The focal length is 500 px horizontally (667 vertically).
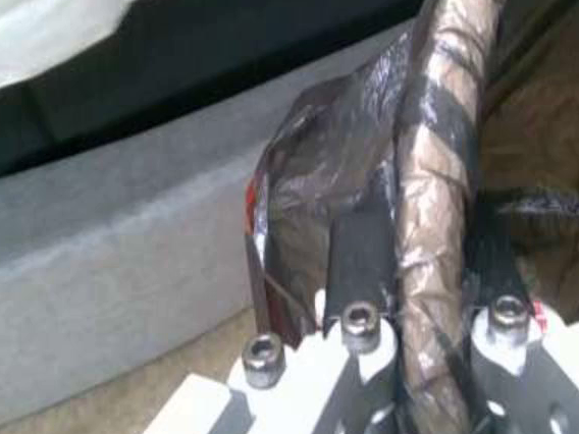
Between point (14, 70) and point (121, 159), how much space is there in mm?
117

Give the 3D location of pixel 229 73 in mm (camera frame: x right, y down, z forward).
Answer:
(-39, -74, 350)

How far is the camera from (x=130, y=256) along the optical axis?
1.196 feet

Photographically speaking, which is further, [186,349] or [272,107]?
[186,349]

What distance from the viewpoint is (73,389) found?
18.09 inches

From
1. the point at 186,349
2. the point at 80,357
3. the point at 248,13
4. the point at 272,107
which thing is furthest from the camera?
the point at 186,349

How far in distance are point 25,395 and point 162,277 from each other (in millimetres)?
138

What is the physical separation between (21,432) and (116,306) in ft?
0.465

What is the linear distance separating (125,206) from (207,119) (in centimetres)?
6.9

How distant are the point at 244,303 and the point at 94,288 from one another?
14.3 cm

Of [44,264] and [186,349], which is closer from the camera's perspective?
[44,264]

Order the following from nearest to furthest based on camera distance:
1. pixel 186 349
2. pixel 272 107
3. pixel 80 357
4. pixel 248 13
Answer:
pixel 248 13, pixel 272 107, pixel 80 357, pixel 186 349

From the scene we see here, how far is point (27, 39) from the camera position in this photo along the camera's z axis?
222mm

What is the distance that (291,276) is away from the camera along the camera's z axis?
0.536 feet

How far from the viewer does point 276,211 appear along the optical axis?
6.50 inches

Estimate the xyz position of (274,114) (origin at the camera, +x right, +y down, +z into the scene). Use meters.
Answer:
(-0.009, -0.056, 0.367)

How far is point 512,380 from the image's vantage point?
8.9cm

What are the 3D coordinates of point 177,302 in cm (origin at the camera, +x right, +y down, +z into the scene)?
(-8.8, 5.1, 43.1)

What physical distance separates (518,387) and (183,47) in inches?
10.83

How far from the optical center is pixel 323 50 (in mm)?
372

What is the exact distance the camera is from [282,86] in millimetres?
373

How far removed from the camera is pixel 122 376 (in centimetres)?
47.9
